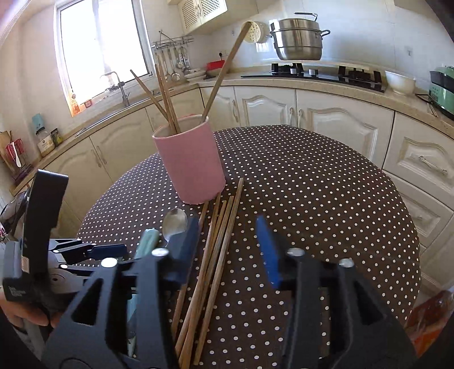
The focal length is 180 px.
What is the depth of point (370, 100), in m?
0.38
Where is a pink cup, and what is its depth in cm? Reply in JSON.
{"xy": [189, 155], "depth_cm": 20.7}
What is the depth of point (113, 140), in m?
0.94
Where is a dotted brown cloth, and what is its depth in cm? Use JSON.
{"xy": [320, 194], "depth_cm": 21.5}
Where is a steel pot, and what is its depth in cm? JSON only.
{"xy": [297, 37], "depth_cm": 62.3}
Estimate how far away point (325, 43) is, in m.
0.75
